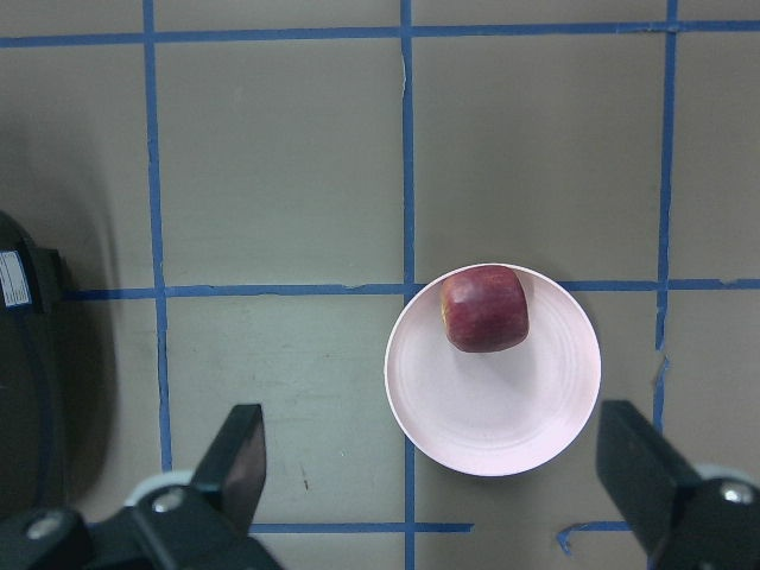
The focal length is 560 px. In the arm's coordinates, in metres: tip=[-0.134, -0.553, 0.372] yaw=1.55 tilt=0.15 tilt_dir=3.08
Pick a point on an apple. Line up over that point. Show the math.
Apple: at (483, 305)
Going straight down, the gripper lands at: (409, 305)
Offset right in the picture ≈ 0.059 m
Offset up in the picture ≈ 0.003 m
Picture right, in the arm's axes = (cos(yaw), sin(yaw)) = (cos(1.55), sin(1.55)) = (0.021, 1.000)
Picture up, in the arm's axes = (-sin(yaw), cos(yaw)) = (-1.000, 0.021)
Move = offset right × picture right + offset up × picture up = 0.059 × (0.021, 1.000) + 0.003 × (-1.000, 0.021) = (-0.002, 0.059) m
Goal = tip + move = (-0.134, -0.553) + (-0.002, 0.059) = (-0.136, -0.494) m
Distance to move = √((-0.002)² + 0.059²) = 0.059 m
Already lined up (within 0.02 m)? 0.059 ≥ 0.02, so no
